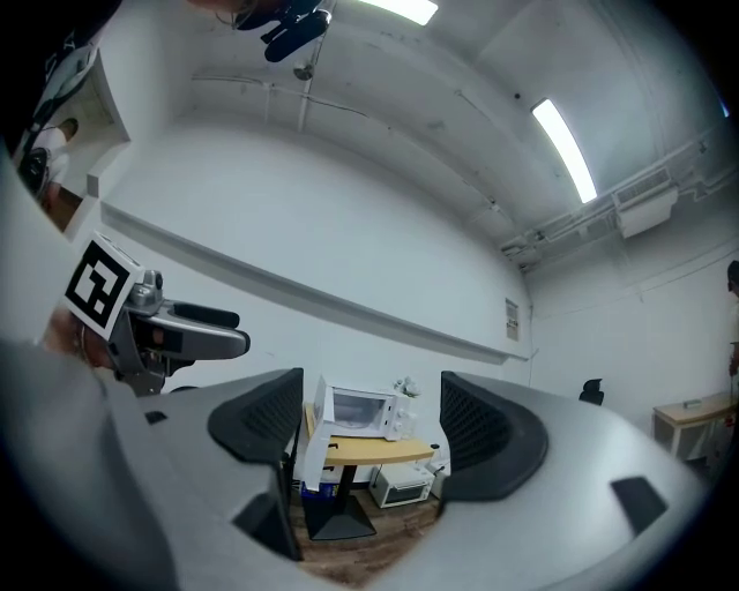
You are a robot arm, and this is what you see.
Operator: Please tell me the depth of the distant microwave near <363, 412> as seen from the camera. (Unit: m) Just the number.
Robot: 0.94
Operator: Work out how far the spot at <392, 274> is from the camera's viewpoint. (Unit: m) Just the number.
Robot: 1.42
Operator: How far off is the spot at <275, 248> from whoever took this picture, in m? Just the number.
Robot: 1.09
Operator: Would you say the spot at <304, 334> is behind the spot at <520, 301>, depth-wise, from the camera's view?
Robot: No
Operator: How far does the spot at <321, 163> lie from the point of view of this shot, in m? Just the number.
Robot: 1.48
Operator: Need to know the nearer one: the spot at <350, 381> or the spot at <344, 184>.
Robot: spot at <350, 381>
Operator: how far the spot at <321, 163> from the distant microwave near <363, 412>
(Unit: m) Just the number.
Robot: 2.13
